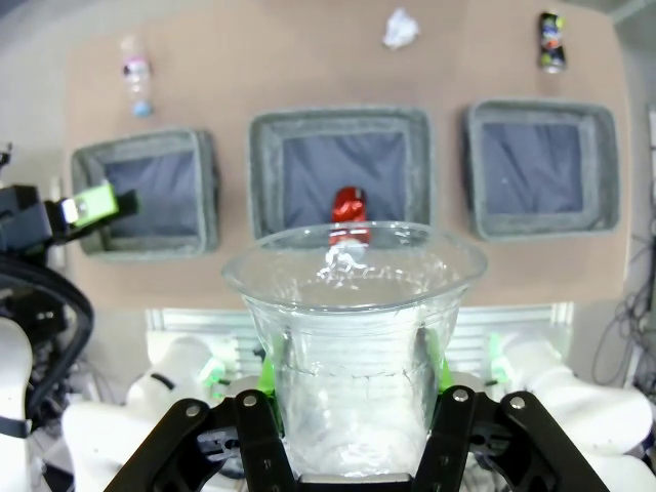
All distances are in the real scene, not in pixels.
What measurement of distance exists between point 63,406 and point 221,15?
245.4 cm

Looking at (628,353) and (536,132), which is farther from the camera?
(628,353)

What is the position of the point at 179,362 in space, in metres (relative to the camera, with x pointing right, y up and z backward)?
(-0.325, -0.243, -0.776)

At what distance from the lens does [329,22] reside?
1.912 ft

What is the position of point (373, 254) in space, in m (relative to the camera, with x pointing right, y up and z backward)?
(0.019, 0.000, -0.148)

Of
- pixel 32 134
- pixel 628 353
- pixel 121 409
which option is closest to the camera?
pixel 121 409

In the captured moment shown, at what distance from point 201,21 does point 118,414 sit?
2.423 feet

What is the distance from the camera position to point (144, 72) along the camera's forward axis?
0.599m

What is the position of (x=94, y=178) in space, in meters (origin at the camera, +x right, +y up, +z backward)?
(-0.471, 0.153, -0.659)

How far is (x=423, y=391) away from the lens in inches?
3.89

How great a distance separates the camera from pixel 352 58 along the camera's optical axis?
0.593 metres

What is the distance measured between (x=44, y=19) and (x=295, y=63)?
218.1cm

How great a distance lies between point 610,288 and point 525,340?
0.233 meters

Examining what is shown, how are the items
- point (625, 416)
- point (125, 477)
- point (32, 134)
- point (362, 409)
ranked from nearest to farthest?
point (125, 477)
point (362, 409)
point (625, 416)
point (32, 134)

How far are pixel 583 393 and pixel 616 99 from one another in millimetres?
568

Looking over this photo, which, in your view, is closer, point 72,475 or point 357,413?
point 357,413

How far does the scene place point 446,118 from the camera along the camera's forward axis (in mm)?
594

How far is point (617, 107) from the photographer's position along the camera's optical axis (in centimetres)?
54.1

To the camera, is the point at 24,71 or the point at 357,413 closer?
the point at 357,413

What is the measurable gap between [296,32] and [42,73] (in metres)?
1.953

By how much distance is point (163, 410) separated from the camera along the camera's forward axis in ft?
2.010

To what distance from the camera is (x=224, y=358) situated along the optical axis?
2.843 feet

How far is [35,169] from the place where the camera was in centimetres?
163.7
